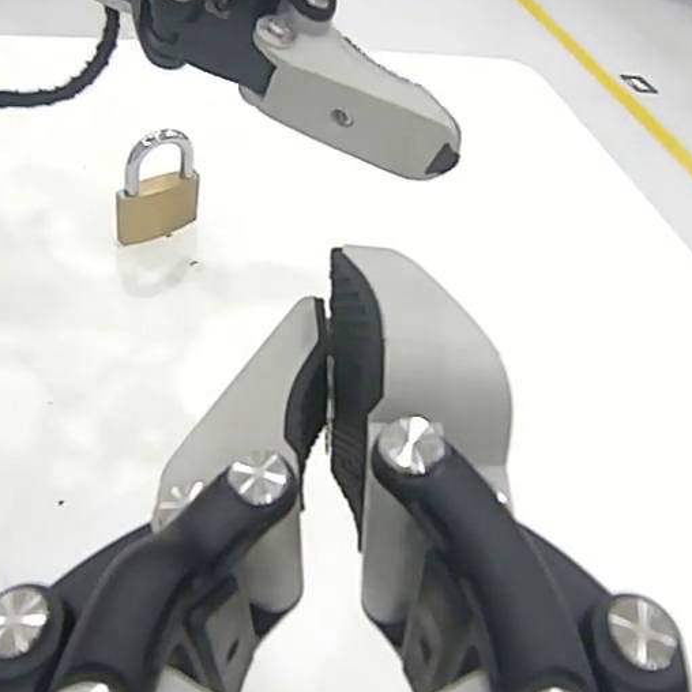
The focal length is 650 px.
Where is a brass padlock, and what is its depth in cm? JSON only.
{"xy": [157, 206], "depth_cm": 33.6}
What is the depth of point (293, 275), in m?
0.354
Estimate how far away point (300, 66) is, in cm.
15.4
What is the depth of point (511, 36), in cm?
239.5
